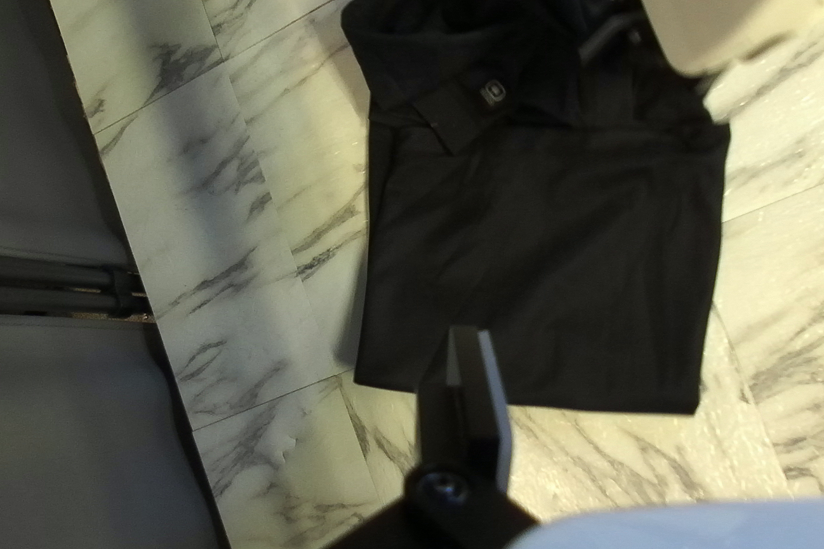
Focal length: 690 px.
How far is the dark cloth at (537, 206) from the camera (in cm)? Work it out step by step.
Physical size ≈ 27.1 cm
Edges: (369, 206), (720, 206)
Size in pixels = 720 - 369 = 351 px
Distance from the camera = focal length · physical size / size in pixels = 690 · 27.1 / 351 = 53.3 cm
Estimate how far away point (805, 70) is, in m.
0.49
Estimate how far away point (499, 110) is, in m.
0.55
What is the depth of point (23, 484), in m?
0.48
